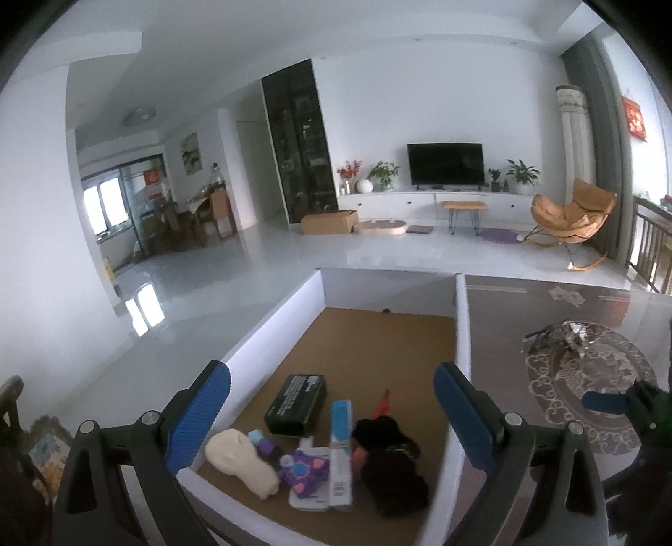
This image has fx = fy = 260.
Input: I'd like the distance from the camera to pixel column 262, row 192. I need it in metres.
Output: approx. 4.091 metres
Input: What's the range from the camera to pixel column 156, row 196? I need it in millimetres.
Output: approx. 3891 millimetres
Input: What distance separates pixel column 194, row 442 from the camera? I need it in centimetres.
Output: approx. 6.9 centimetres
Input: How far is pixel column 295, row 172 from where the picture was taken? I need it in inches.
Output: approx. 130.3 inches
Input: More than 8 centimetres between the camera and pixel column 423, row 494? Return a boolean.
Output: true
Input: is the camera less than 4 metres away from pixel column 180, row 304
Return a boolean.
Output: true
